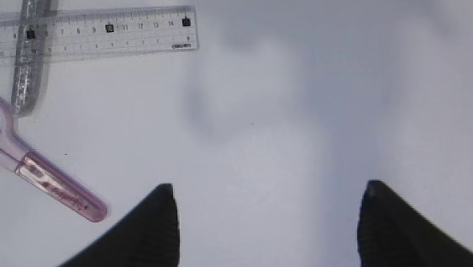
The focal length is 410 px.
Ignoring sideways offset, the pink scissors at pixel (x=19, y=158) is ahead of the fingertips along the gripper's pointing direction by 15.8 cm.
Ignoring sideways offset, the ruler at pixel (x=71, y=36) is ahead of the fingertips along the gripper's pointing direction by 18.0 cm.
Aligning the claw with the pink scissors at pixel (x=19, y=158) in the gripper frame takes 17.2 cm left and 8.2 cm down.
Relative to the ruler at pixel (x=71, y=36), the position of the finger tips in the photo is lower.
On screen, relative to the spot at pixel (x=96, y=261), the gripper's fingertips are higher.
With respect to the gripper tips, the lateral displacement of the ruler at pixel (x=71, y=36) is 12.9 cm left.
